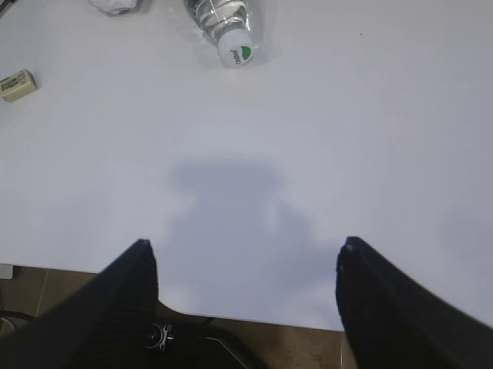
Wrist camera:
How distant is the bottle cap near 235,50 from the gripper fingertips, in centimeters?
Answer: Estimated at 26.5 centimeters.
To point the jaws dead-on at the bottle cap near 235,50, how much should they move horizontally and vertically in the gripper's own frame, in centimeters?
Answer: Shift 0.3 centimeters left and 3.0 centimeters up.
